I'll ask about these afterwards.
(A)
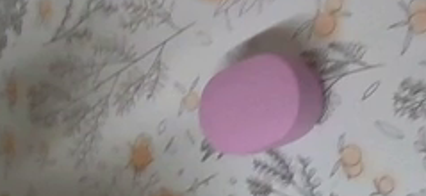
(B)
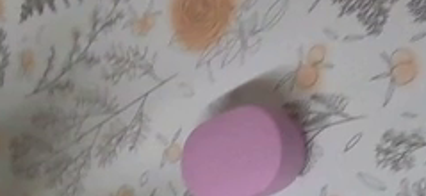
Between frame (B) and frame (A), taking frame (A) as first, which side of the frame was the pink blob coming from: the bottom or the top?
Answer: the top
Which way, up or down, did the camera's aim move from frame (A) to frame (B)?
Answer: up
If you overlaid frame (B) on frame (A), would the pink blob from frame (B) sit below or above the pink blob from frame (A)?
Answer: below
